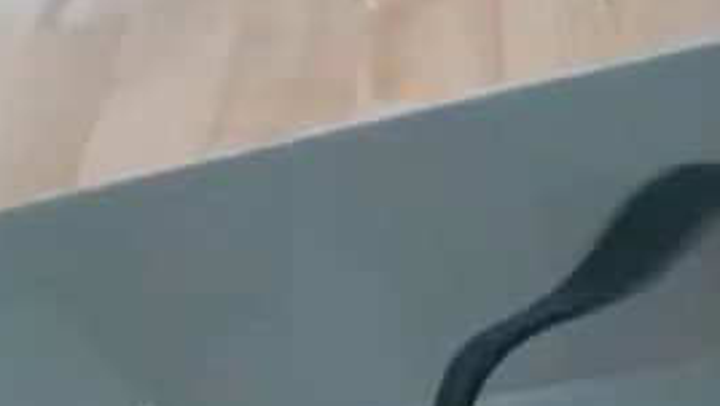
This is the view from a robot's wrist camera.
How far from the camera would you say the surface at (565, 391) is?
Around 18.8 centimeters.
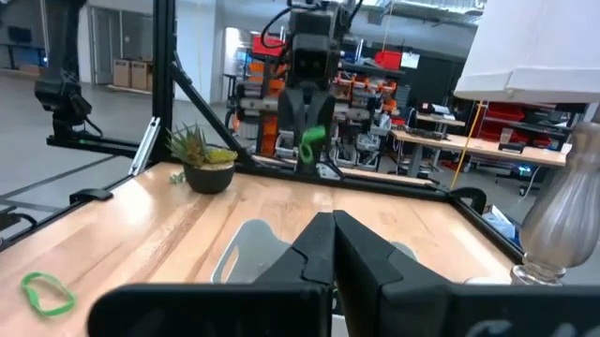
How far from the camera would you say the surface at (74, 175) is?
Around 257.8 centimeters.
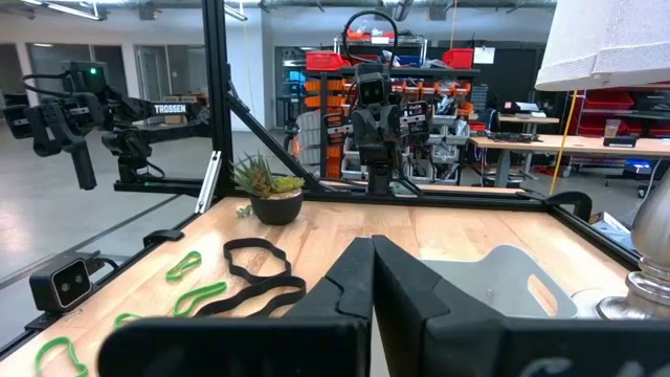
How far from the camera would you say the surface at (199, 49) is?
Around 483.3 centimeters.
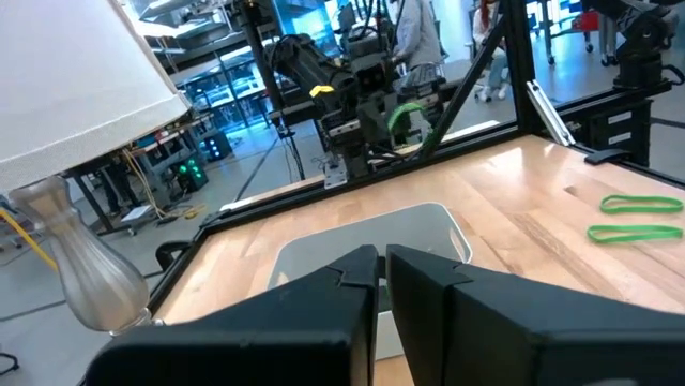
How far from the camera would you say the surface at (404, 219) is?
Around 40.4 centimeters.
